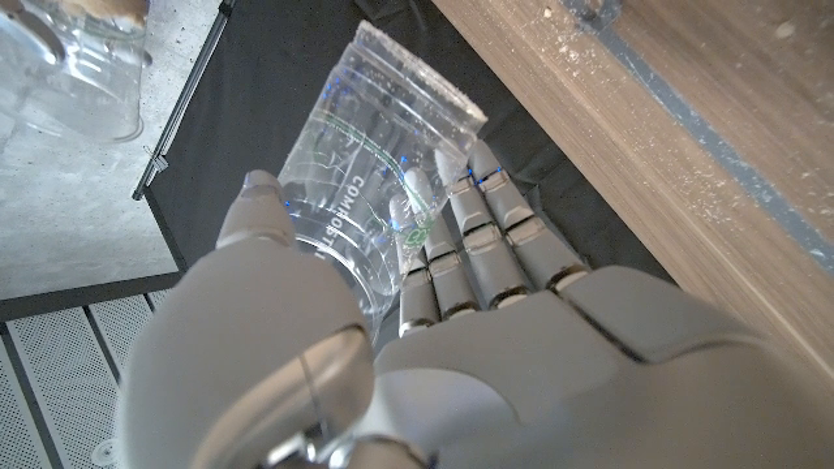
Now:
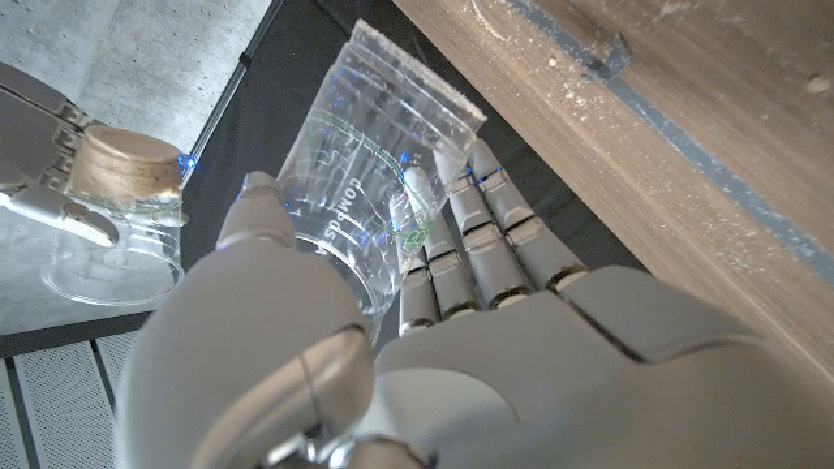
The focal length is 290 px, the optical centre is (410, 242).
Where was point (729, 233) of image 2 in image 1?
[702, 185]
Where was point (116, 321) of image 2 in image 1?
[109, 287]
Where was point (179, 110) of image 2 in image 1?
[156, 65]
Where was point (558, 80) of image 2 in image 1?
[552, 32]
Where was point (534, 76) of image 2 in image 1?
[529, 29]
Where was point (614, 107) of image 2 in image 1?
[604, 60]
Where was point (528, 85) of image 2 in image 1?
[523, 39]
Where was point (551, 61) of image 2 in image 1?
[546, 12]
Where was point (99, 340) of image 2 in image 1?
[92, 306]
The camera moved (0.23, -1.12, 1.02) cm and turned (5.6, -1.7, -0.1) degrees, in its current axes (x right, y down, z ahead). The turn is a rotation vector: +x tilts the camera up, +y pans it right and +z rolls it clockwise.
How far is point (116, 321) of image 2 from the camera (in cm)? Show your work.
In image 1: (109, 287)
Lens distortion: small
With the camera's turn undone = (109, 287) rotated by (-5.6, 1.7, 0.1) degrees = (121, 314)
Parallax in y = 314 - 321 = -7 px, too small to triangulate
Depth by eye ≈ 124.9 cm
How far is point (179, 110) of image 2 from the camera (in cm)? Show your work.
In image 1: (156, 65)
Lens distortion: small, but non-square pixels can throw off triangulation
Depth by eye ≈ 79.4 cm
